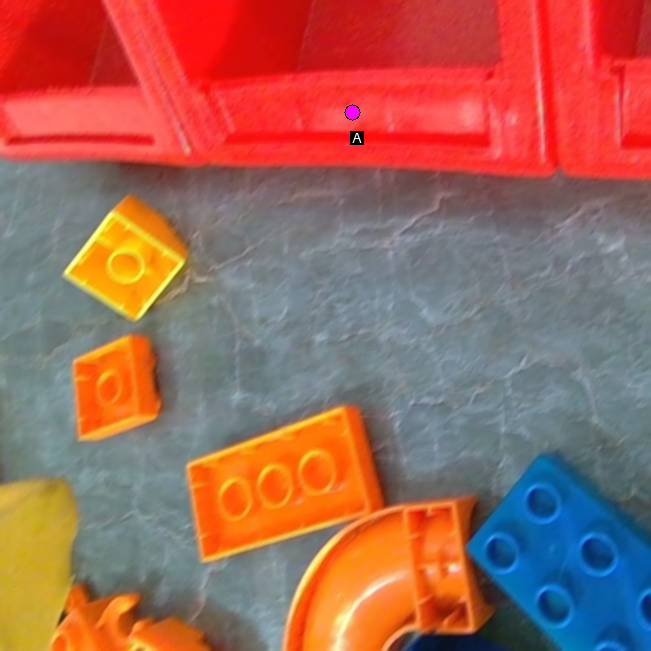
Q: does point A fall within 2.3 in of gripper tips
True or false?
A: False
